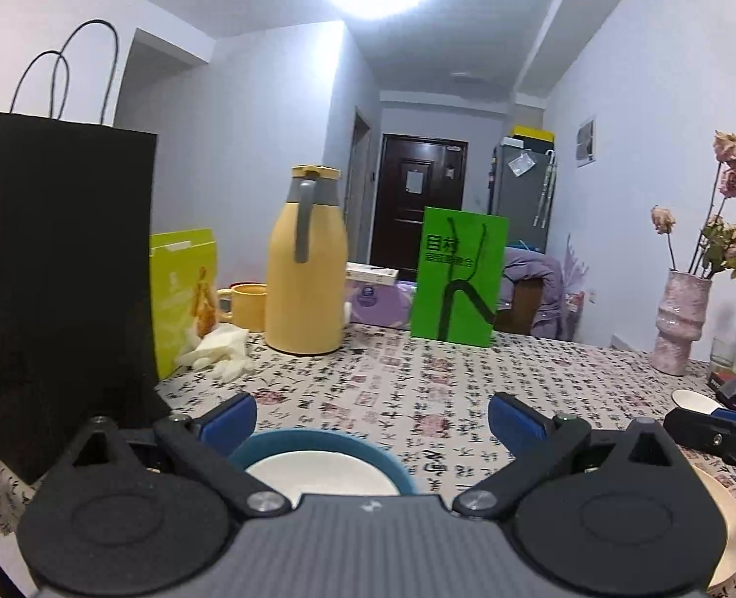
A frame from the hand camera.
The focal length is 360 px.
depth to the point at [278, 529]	5.0cm
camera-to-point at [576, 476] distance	6.0cm
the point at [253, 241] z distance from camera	317.4cm
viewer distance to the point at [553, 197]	303.0cm
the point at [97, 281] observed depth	31.5cm
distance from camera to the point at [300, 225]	54.4cm
